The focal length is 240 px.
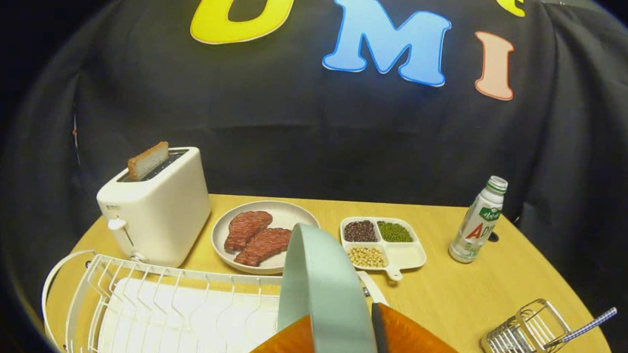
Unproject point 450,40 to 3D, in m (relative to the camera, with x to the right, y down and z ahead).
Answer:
(0.389, -0.526, 0.559)

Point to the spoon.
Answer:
(584, 328)

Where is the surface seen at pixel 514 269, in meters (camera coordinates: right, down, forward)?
(0.414, 0.211, 0.339)

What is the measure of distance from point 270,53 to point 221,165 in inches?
14.48

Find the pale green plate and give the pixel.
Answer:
(330, 306)

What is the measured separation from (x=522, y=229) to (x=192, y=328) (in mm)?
1090

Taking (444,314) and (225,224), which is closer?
(444,314)

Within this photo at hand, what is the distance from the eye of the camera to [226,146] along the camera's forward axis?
0.63 m

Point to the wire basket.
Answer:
(527, 343)

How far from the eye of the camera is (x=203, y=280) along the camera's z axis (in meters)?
0.32

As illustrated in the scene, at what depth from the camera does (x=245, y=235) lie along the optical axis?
398 millimetres

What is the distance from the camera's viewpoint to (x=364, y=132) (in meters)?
0.65

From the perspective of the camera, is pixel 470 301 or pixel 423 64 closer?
pixel 470 301

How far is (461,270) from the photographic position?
0.35 meters

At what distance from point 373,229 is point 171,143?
1.958 feet

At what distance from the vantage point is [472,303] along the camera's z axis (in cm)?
27.3

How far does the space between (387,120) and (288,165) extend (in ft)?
1.01

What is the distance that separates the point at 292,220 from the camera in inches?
18.65

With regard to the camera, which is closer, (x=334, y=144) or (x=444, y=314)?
(x=444, y=314)

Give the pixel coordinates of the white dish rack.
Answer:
[158, 314]

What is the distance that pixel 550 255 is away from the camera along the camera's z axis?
523mm
